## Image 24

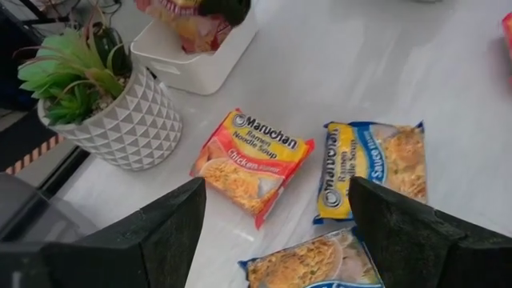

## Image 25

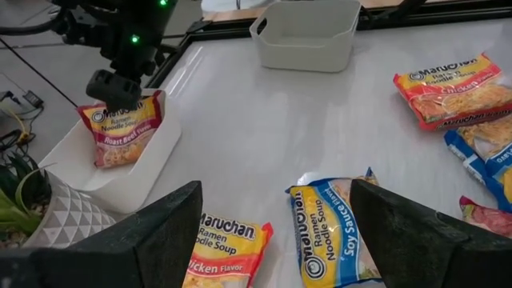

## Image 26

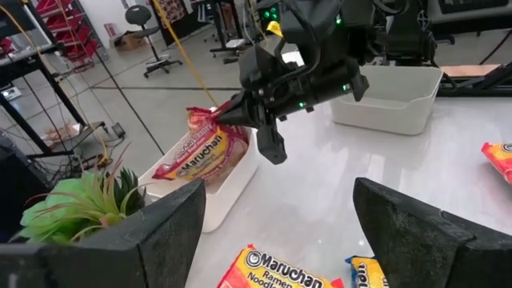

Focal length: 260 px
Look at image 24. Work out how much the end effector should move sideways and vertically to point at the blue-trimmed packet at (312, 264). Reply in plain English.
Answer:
About 4.1 cm right and 13.4 cm down.
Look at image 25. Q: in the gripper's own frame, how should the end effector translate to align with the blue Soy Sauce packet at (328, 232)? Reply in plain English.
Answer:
About 6.5 cm right and 12.7 cm down.
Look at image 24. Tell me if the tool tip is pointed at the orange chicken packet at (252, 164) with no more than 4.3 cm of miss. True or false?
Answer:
False
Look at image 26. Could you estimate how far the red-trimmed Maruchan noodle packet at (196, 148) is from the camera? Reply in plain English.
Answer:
Close to 43.4 cm.
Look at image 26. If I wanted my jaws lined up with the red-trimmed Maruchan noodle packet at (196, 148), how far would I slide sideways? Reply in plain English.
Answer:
Close to 11.4 cm left.
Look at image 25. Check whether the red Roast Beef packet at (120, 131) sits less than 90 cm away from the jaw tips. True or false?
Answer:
True
